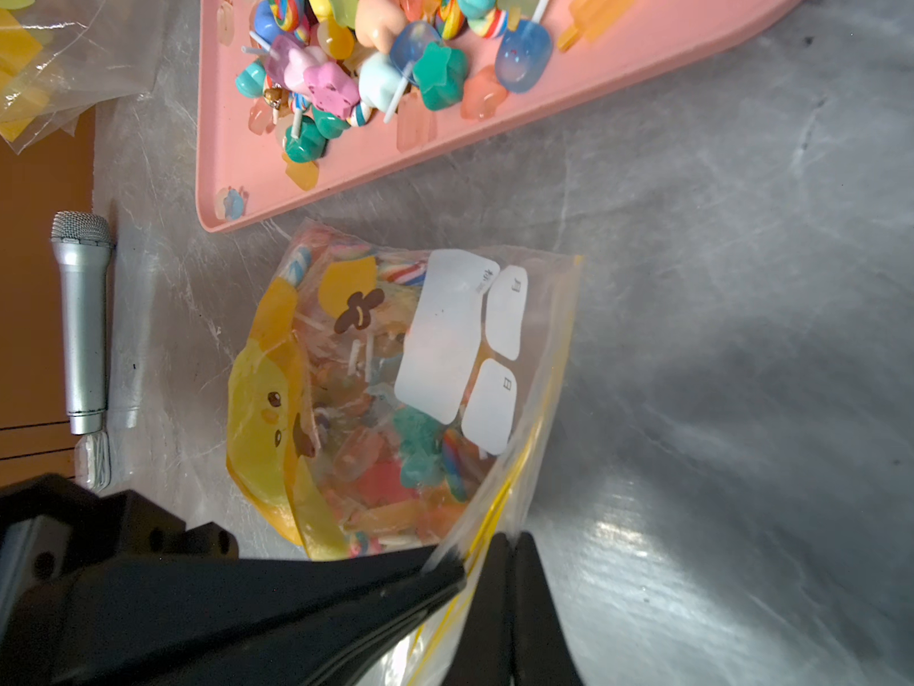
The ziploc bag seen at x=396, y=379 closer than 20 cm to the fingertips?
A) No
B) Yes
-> B) Yes
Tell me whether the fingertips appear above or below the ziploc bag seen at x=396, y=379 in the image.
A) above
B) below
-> B) below
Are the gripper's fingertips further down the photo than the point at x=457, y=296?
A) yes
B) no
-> A) yes
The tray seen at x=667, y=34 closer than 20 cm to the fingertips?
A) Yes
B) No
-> A) Yes
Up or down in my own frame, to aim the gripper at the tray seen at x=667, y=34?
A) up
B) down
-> A) up
